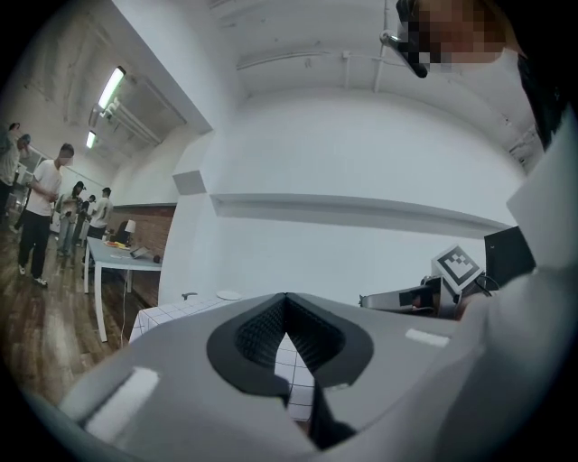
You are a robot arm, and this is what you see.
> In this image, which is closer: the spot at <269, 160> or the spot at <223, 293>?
The spot at <223, 293>
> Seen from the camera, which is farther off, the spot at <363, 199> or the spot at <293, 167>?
The spot at <293, 167>
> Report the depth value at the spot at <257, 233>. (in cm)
105.8 cm
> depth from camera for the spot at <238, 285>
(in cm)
98.0 cm
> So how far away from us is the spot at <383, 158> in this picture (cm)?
85.5 cm
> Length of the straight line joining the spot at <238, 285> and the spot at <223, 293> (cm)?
25.3 cm
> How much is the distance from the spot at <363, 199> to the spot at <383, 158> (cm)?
41.6 cm
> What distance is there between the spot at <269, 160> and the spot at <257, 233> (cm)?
60.1 cm
